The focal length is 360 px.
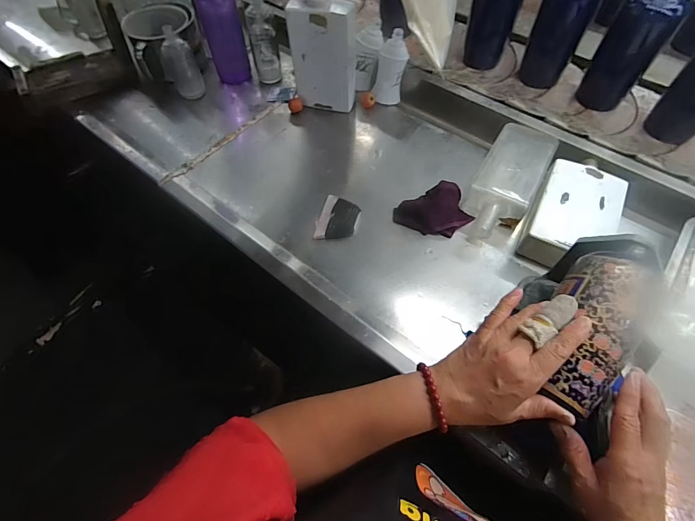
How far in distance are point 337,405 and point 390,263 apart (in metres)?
0.237

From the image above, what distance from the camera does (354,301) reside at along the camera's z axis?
1.599 ft

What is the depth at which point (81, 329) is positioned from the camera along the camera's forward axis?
3.109 ft

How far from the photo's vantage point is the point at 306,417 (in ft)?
1.117

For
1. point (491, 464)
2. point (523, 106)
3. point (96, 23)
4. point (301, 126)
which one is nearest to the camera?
point (491, 464)

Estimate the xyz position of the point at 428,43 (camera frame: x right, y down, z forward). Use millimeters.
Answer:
(110, -295, 495)

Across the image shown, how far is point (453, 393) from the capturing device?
324 mm

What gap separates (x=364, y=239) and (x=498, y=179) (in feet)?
0.736

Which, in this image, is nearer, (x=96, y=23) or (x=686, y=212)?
(x=686, y=212)

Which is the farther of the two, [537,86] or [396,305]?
[537,86]

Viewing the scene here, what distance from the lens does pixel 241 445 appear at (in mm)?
303

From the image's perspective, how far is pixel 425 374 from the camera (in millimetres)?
339

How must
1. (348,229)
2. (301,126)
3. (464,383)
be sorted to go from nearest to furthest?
(464,383) < (348,229) < (301,126)

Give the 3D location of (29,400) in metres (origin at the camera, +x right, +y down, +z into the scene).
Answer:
(-0.792, 0.350, 0.877)

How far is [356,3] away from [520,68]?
415 mm

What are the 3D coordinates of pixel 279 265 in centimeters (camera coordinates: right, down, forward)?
(-9.8, 0.8, 51.5)

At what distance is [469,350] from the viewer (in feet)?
1.123

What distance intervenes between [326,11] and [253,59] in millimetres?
251

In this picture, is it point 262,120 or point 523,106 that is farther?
point 262,120

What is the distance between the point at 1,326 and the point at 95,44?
0.944m

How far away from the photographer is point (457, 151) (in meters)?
0.629

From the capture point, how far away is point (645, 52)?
55.9cm

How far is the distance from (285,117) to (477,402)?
61.6 centimetres
